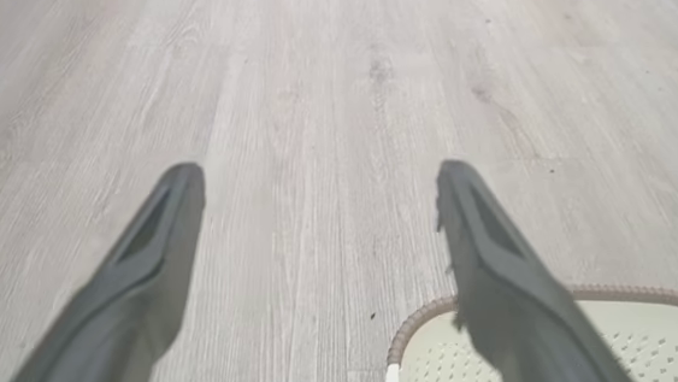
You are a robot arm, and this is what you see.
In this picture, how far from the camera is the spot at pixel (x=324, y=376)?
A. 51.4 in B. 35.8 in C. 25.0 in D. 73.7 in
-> C. 25.0 in
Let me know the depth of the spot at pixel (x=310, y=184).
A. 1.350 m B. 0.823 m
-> B. 0.823 m
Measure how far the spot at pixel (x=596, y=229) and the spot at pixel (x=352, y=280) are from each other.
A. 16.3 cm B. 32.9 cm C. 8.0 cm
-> B. 32.9 cm
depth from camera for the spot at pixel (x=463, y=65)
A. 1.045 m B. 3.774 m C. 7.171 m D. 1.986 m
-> A. 1.045 m
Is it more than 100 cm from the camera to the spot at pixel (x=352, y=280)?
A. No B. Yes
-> A. No
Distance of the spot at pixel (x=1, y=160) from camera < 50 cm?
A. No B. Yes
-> A. No
